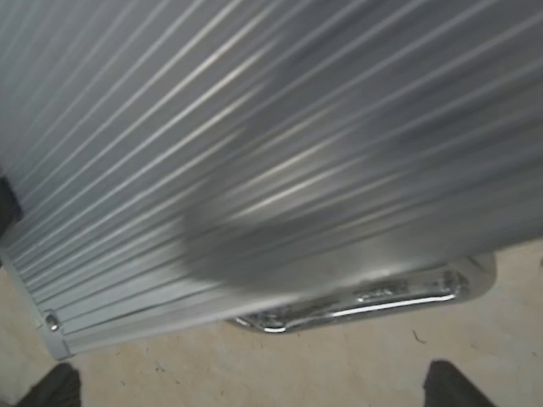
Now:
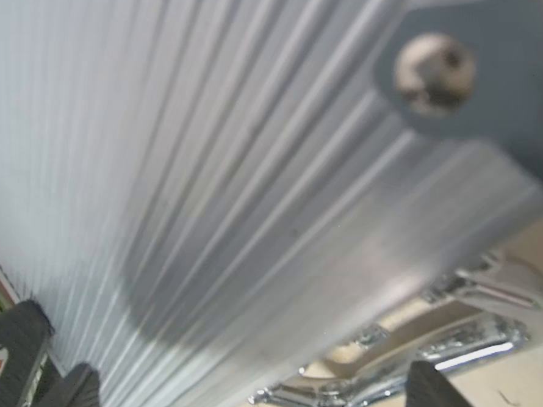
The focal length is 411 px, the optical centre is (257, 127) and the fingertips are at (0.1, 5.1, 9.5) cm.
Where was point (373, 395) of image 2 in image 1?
[301, 322]
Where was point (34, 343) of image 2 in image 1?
out of view
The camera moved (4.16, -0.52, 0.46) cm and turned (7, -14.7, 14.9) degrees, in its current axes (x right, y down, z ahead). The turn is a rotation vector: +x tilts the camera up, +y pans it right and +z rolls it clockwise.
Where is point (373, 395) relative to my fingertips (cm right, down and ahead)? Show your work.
Same point in image 1: (301, 322)
Lens distortion: small
With the camera's turn undone = (301, 322) rotated by (-7, 14.7, -14.9) degrees = (485, 371)
Parallax in x = 485 - 373 = 112 px
Pixels from centre = 485 - 257 = 228 px
Depth = (focal length × move right - pixels from centre × move ahead) / parallax = (411 × 4.16 - 228 × 0.46) / 112 = (1709.76 - 104.88) / 112 = 1604.88 / 112 = 14.3 cm
Right of the camera ≈ 4.0 cm
Down from the camera ≈ 8.7 cm
Offset = (right, down, depth) - fingertips = (4.0, 8.7, 14.3) - (0.1, 5.1, 9.5) = (3.9, 3.6, 4.8) cm
Is that point where the fingertips would close? no
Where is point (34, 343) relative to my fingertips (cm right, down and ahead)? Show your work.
Same point in image 1: out of view, so can't triangulate
Depth ≈ 14.4 cm
Right of the camera ≈ -7.9 cm
Down from the camera ≈ 7.0 cm
Offset = (right, down, depth) - fingertips = (-7.9, 7.0, 14.4) - (0.1, 5.1, 9.5) = (-8.0, 1.9, 4.9) cm
Is that point where the fingertips would close? no
